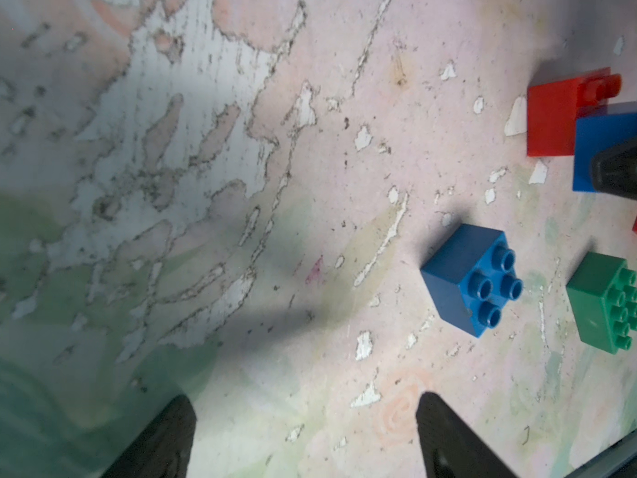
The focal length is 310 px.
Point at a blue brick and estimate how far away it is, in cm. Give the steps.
Pixel: (470, 279)
Edge pixels: (440, 316), (507, 244)
Apparent span = sqrt((507 - 440)^2 + (316 - 244)^2) = 98 px
Physical span ≈ 4.1 cm
Depth = focal length * physical span / apparent span = 310 * 4.1 / 98 = 13.0 cm
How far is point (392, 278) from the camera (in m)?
0.127
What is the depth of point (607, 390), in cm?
27.7
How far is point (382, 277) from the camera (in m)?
0.124
